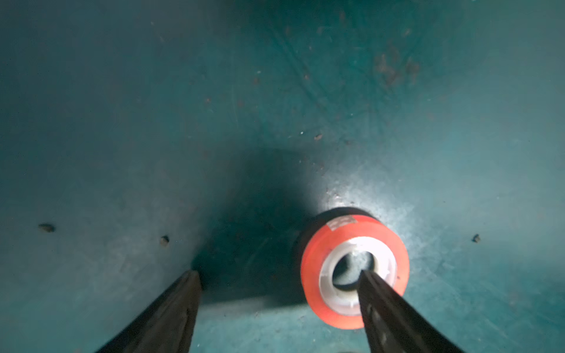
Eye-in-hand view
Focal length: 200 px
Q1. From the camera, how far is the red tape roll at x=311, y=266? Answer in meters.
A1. around 0.091 m

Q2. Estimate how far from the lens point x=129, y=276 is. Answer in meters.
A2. around 0.088 m

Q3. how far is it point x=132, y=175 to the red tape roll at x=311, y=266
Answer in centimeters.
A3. around 8.6 cm

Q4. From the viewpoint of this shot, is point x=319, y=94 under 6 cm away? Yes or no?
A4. no

